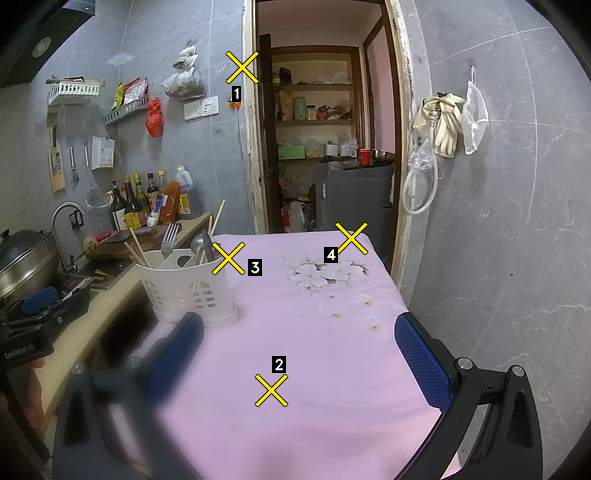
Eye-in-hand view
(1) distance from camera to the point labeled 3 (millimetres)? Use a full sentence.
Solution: Relative to the camera, the point labeled 3 sits at a depth of 599 mm.
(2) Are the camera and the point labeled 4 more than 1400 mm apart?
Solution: No.
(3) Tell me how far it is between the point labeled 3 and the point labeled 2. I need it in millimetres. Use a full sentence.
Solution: The direct distance between the point labeled 3 and the point labeled 2 works out to 408 mm.
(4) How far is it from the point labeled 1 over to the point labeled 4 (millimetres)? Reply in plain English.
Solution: Straight-line distance, the point labeled 1 to the point labeled 4: 867 mm.
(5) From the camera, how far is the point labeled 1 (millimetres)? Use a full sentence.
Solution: The picture puts the point labeled 1 at a depth of 736 mm.
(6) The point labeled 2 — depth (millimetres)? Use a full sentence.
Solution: Along the camera's viewing axis, the point labeled 2 is 257 mm out.
